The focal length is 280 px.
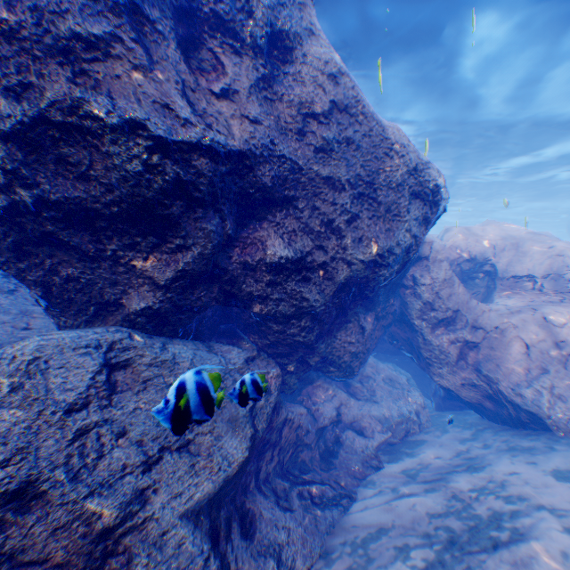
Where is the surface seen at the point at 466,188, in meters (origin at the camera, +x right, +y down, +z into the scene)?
(15.86, -8.46, 24.94)

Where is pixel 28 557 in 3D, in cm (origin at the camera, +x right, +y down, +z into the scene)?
(-222, 236, 247)

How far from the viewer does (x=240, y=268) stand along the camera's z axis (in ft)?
14.3

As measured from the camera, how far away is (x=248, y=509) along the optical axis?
13.9 ft

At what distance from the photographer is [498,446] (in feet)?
18.8

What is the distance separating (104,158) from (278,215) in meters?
2.33

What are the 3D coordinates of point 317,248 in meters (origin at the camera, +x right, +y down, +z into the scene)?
(0.53, -0.59, 4.64)

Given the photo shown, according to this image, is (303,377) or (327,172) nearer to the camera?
(327,172)

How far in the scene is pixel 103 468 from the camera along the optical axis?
2.86m

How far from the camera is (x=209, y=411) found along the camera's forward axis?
8.30ft

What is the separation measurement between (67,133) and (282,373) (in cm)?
498

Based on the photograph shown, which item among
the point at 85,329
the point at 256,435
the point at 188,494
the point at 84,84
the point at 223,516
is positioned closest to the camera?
the point at 84,84

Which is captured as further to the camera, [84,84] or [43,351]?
[43,351]

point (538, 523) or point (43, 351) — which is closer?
point (43, 351)

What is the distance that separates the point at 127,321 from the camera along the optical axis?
376 centimetres

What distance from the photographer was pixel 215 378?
96.0 inches

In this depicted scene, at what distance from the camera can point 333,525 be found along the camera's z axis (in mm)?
4738

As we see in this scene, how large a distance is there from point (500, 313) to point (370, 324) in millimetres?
3380

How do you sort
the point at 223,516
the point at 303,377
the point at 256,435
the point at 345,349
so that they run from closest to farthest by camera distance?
the point at 223,516 < the point at 256,435 < the point at 345,349 < the point at 303,377

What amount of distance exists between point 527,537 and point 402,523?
157 centimetres

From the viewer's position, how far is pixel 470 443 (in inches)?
244

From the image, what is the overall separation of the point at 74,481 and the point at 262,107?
15.9 feet

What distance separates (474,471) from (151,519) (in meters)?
5.30
